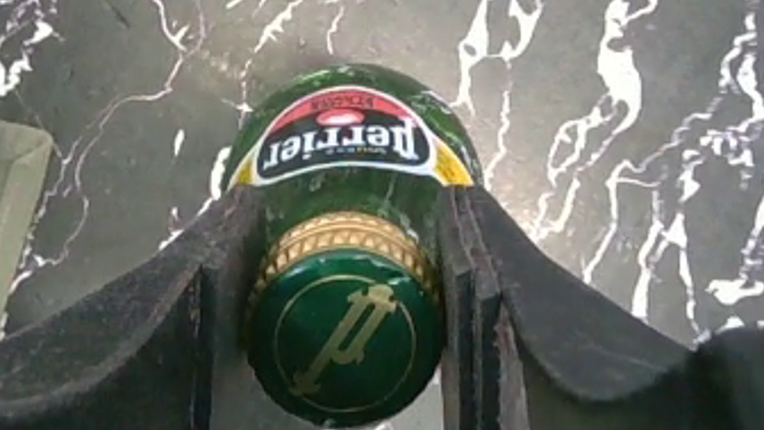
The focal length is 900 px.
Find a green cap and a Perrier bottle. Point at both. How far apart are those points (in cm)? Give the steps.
Green cap: pixel (344, 312), depth ≈ 13.3 cm
Perrier bottle: pixel (353, 146), depth ≈ 17.6 cm
Difference in the image plane ≈ 2.2 cm
Depth difference = 17.6 - 13.3 = 4.3 cm
Distance = √(difference in the image plane² + depth difference²) = √(2.2² + 4.3²) = 4.8 cm
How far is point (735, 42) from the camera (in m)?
0.38
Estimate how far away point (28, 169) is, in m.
0.34
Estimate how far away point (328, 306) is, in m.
0.13
